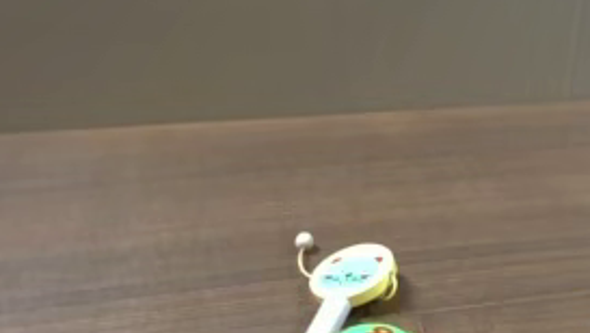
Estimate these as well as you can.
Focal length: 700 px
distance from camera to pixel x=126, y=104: 62.8 cm
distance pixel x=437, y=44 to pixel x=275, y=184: 20.2 cm
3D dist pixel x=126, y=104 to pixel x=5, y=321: 26.5 cm
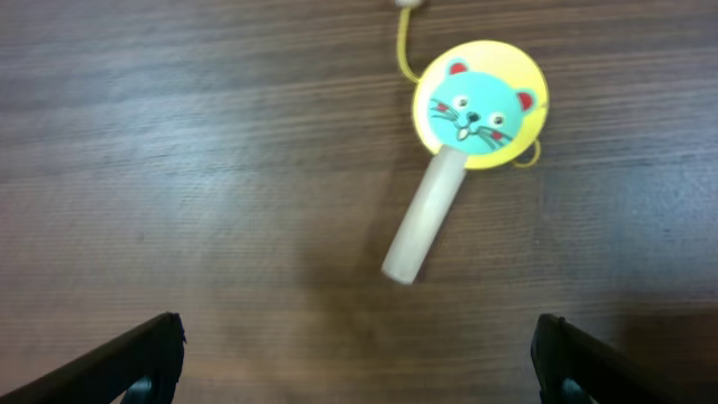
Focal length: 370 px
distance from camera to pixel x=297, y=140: 16.2 cm
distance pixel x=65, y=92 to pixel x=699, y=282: 30.2 cm
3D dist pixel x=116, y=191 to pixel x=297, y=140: 8.6 cm
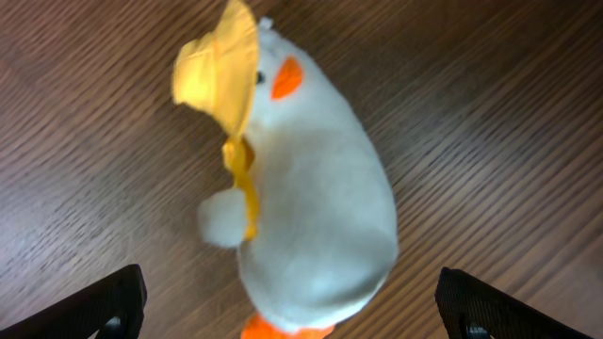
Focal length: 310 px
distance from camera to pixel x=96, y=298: 7.1 cm
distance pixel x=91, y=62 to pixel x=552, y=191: 28.6 cm
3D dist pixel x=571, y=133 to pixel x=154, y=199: 26.1 cm
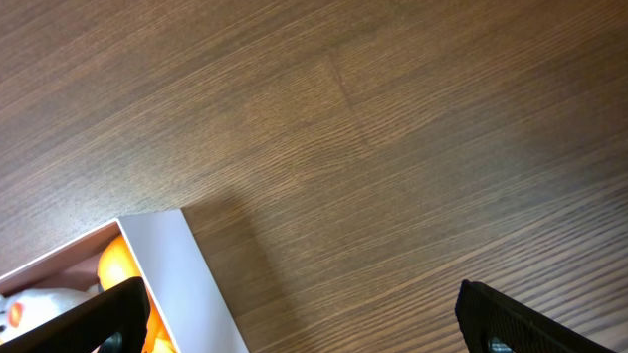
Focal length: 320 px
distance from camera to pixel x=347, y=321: 29.8 cm
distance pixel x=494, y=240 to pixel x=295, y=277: 18.4 cm
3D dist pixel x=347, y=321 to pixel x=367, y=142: 16.7 cm
